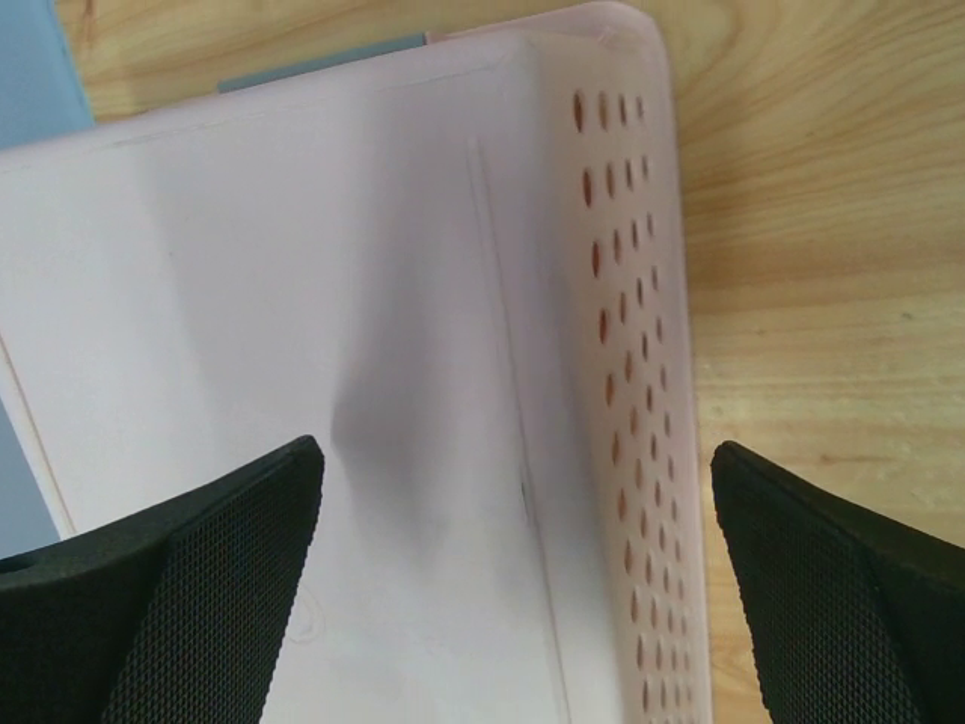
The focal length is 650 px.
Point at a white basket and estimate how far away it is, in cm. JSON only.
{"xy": [353, 252], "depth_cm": 13.4}
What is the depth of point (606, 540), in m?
0.146
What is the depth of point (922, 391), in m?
0.180
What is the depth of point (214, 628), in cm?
9.7
